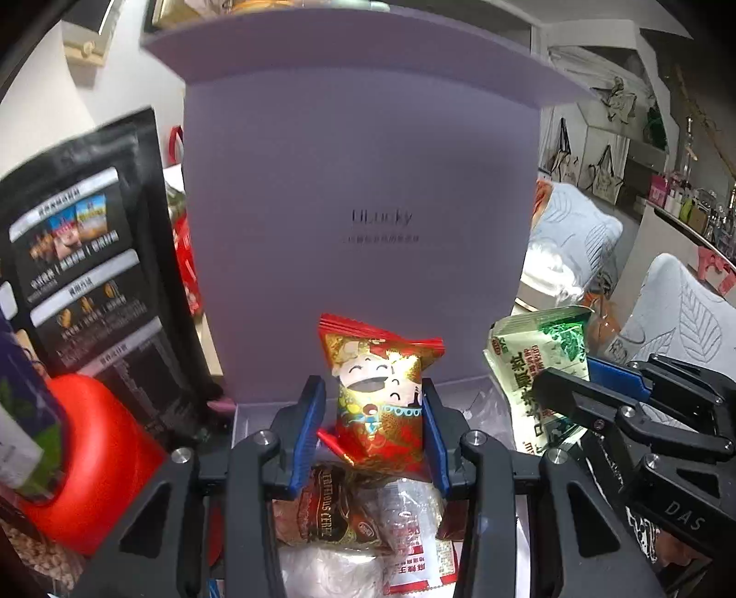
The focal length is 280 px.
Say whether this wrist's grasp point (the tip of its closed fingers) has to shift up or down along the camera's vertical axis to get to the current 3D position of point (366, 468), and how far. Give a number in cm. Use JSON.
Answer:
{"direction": "down", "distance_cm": 1.7}

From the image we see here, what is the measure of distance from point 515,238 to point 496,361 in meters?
0.10

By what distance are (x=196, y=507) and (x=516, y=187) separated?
0.722ft

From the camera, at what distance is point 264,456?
0.222ft

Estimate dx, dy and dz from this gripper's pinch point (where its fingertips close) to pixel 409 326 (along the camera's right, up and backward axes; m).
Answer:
(0.029, 0.024, -0.061)

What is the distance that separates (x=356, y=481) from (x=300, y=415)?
0.09 m

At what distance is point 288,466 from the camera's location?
67mm

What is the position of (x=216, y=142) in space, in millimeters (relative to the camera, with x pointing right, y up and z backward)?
(-78, 88, -112)

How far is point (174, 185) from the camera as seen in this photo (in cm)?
33.4

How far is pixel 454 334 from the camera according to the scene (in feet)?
0.67

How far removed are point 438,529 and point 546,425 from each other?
133 millimetres

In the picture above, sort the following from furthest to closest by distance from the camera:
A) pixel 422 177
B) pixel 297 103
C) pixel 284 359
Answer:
pixel 284 359
pixel 422 177
pixel 297 103

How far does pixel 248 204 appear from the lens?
0.13 meters

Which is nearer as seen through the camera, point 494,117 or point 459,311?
point 494,117

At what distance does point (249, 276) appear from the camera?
152mm

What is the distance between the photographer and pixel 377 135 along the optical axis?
12.7 cm

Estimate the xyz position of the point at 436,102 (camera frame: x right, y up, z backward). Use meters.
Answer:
(0.038, 0.115, -0.120)

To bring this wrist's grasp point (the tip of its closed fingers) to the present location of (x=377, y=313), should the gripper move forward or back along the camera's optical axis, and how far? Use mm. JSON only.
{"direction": "forward", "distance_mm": 51}

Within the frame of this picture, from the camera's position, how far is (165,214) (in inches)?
5.42

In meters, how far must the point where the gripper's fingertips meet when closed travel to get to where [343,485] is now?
0.06

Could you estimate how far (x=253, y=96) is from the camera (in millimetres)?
104

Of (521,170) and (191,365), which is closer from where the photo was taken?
(521,170)

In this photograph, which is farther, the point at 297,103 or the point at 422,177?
the point at 422,177

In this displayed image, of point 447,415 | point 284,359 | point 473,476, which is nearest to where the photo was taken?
point 473,476

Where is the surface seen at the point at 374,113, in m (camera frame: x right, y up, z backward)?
(0.004, 0.102, -0.120)

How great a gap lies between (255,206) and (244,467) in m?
0.12

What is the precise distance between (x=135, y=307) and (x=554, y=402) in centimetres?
23.3
